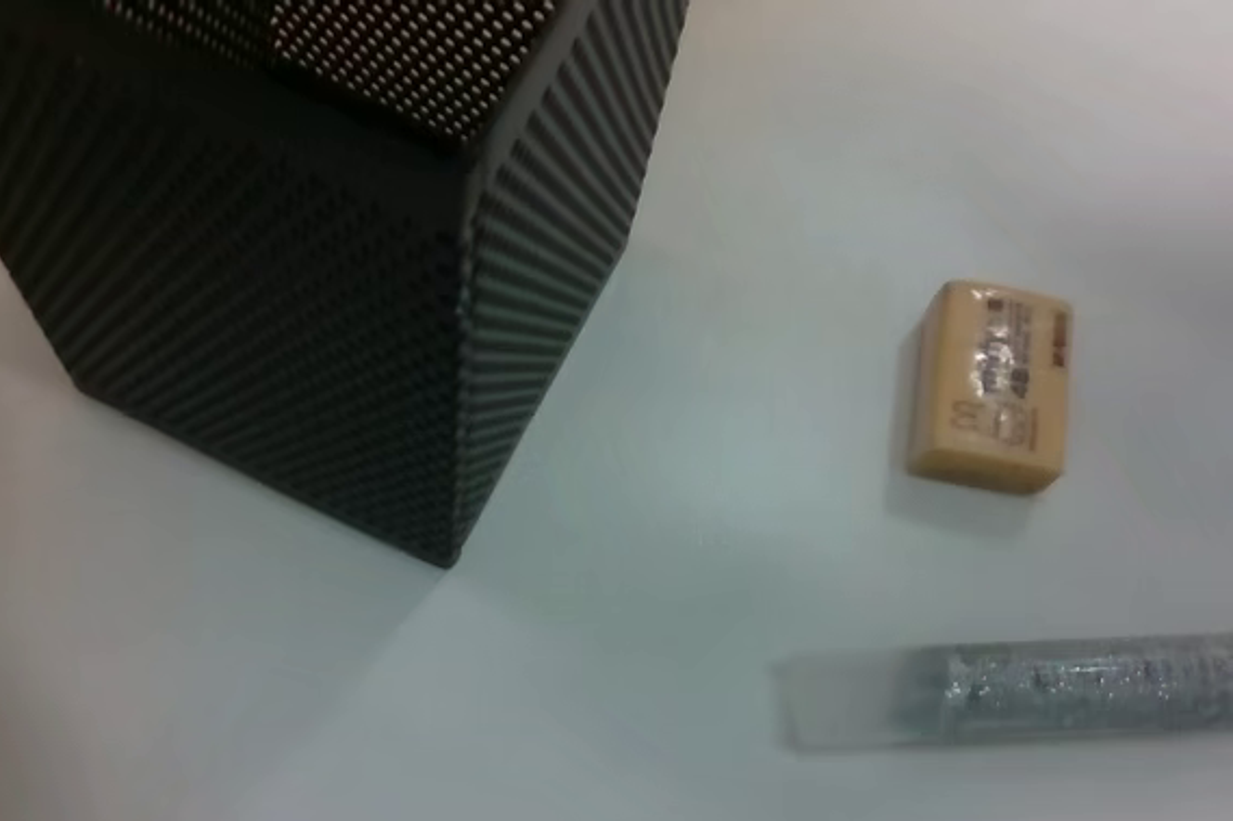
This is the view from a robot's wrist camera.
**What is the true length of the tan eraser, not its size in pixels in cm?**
Roughly 3.3 cm.

